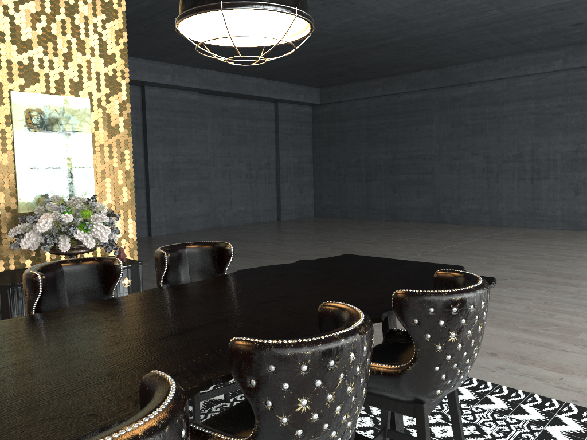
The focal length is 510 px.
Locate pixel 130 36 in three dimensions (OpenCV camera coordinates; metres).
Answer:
(-3.25, -3.57, 10.15)

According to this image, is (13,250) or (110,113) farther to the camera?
(110,113)

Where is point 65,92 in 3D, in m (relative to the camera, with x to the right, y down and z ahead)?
(-2.16, -1.16, 4.83)

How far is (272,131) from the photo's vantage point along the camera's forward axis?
16346 millimetres

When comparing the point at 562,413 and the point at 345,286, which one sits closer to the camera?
the point at 345,286

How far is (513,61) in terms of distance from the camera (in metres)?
12.7

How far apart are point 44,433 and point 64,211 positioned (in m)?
3.36

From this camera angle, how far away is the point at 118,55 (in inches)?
205

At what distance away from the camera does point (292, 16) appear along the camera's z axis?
2452 millimetres

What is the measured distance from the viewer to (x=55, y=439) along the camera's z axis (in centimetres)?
118

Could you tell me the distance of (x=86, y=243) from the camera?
4.21m

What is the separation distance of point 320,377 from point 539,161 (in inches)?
509

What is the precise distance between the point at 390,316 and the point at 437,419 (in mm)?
986

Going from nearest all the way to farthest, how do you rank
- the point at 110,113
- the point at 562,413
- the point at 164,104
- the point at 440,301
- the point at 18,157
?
1. the point at 440,301
2. the point at 562,413
3. the point at 18,157
4. the point at 110,113
5. the point at 164,104

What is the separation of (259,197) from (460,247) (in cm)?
752

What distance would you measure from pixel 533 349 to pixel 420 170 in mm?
10956

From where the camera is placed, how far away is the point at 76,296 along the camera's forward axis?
267 cm

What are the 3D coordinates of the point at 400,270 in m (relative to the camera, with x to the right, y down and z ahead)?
(0.65, 0.34, 3.09)

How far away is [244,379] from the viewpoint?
1.32 meters

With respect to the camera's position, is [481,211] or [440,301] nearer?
[440,301]

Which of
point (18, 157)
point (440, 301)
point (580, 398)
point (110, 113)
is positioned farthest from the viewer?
point (110, 113)

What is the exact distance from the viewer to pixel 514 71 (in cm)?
1268

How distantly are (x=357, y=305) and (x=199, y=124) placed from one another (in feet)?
40.7
